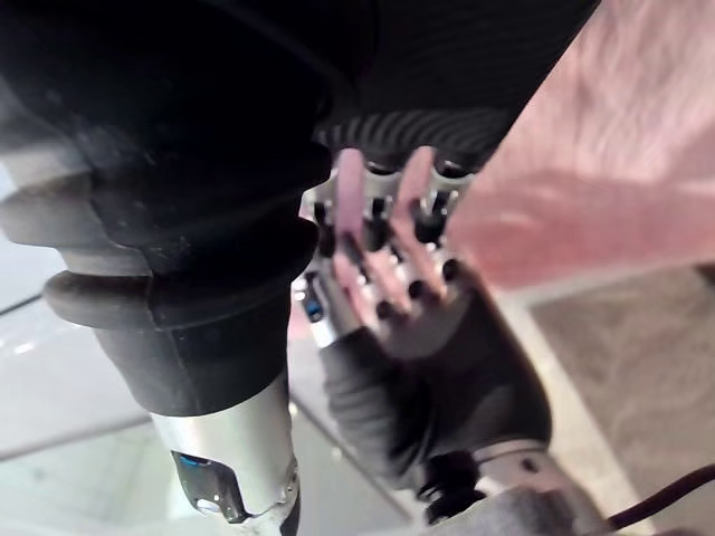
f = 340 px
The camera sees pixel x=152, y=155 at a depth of 4.5 centimetres.
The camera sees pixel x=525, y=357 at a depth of 16.1 centimetres.
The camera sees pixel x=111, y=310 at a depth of 6.1 centimetres.
